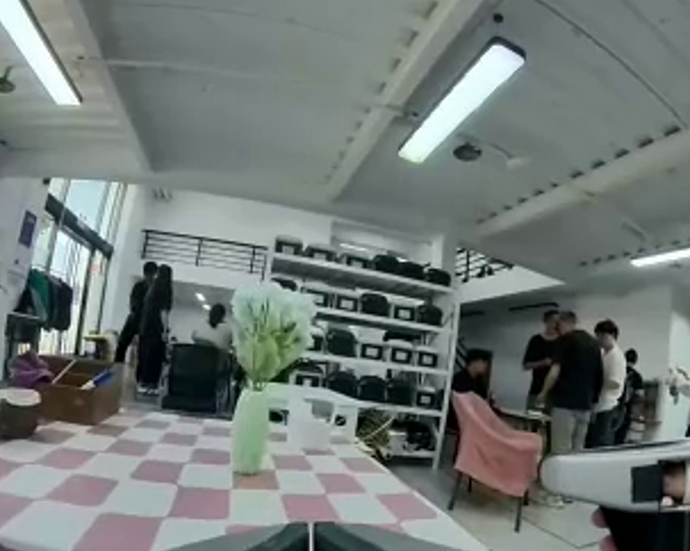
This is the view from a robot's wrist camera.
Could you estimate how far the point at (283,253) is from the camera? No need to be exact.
3.2 m
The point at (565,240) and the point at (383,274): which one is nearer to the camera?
the point at (383,274)
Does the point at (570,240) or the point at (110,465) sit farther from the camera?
the point at (570,240)
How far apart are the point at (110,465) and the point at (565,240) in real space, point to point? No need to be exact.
5.0 m
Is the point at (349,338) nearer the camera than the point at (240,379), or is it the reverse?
the point at (349,338)
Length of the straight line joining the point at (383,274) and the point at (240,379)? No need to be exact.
2.3 m
